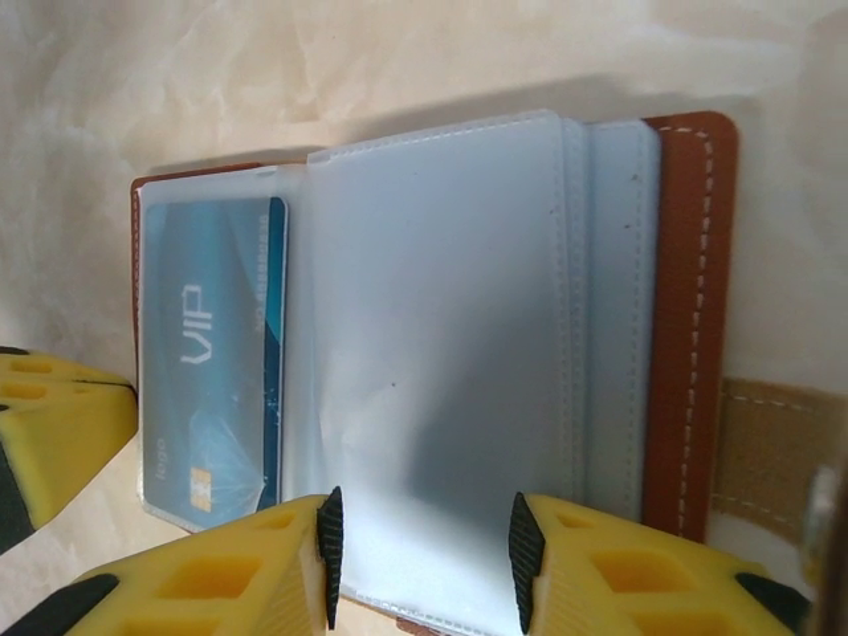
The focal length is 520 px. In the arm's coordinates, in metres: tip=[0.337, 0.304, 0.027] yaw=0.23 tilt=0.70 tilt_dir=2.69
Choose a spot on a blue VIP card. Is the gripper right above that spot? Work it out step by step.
Blue VIP card: at (213, 255)
Where the gripper would land: (444, 509)
Offset right in the image ≈ -0.063 m
Offset up in the image ≈ 0.052 m
Image right, in the arm's axes = (cos(yaw), sin(yaw)) = (cos(0.23), sin(0.23)) = (0.974, 0.228)
Image up, in the arm's axes = (-sin(yaw), cos(yaw)) = (-0.228, 0.974)
Move = offset right × image right + offset up × image up = -0.063 × (0.974, 0.228) + 0.052 × (-0.228, 0.974) = (-0.073, 0.036) m
Goal = tip + move = (0.337, 0.304) + (-0.073, 0.036) = (0.264, 0.340) m
Length of the move = √((-0.073)² + 0.036²) = 0.081 m
Lined up (within 0.02 m)? 0.081 ≥ 0.02, so no
